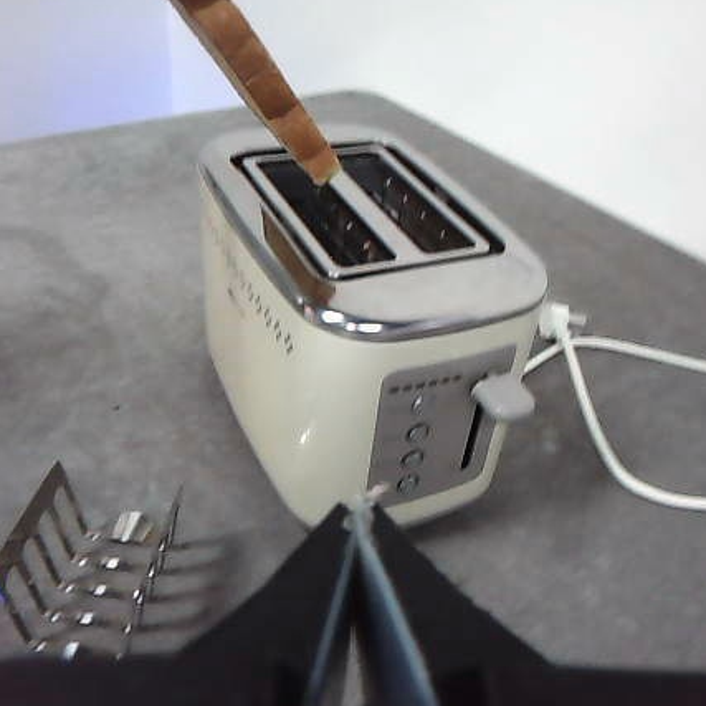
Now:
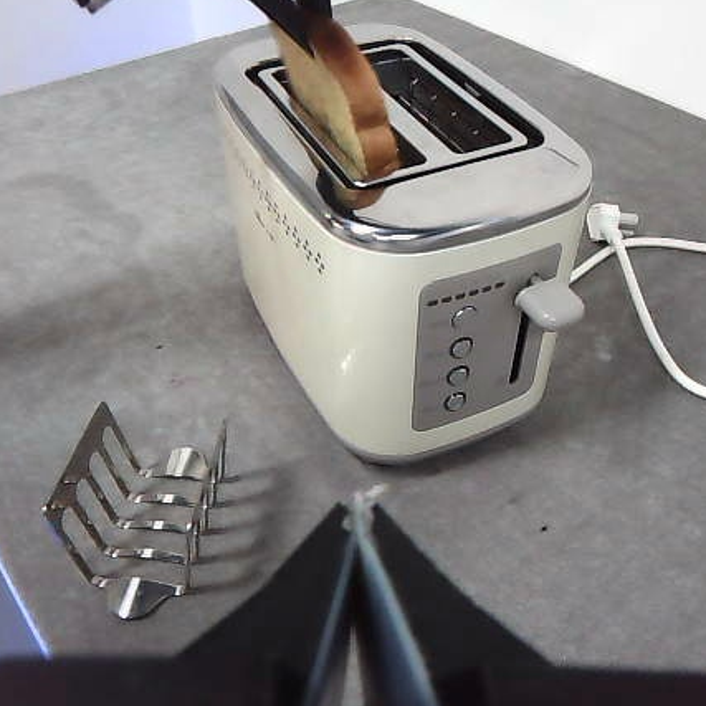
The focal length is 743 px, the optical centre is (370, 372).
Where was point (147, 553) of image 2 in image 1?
[88, 618]
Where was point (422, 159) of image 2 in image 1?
[391, 255]
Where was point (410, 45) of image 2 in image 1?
[386, 148]
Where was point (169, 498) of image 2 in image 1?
[114, 562]
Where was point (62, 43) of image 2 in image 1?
[40, 100]
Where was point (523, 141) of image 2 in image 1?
[485, 247]
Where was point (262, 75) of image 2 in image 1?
[245, 163]
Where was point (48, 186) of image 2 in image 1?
[18, 240]
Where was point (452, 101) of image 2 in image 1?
[421, 204]
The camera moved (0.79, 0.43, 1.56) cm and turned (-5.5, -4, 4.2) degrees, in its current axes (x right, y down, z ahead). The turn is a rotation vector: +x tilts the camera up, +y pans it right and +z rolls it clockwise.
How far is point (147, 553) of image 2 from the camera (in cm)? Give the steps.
Match in image 1: (88, 618)
Lens distortion: small
Without the rotation = (88, 618) rotated by (5.5, 4, -4.2) degrees = (168, 554)
Shift in x = 168 - 147 = 21 px
Pixels from centre = 168 - 370 = -202 px
Depth = (focal length × move right - pixels from centre × move ahead) / shift = (743 × 0.79 - (-202) × 1.56) / 21 = (586.97 - (-315.12)) / 21 = 902.09 / 21 = 43.0 cm
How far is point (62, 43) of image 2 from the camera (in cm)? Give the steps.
Match in image 1: (40, 100)
Lens distortion: small
Without the rotation = (40, 100) rotated by (5.5, 4, -4.2) degrees = (67, 49)
Shift in y = 49 - 43 = 6 px, too small to triangulate
Depth by eye ≈ 142.0 cm
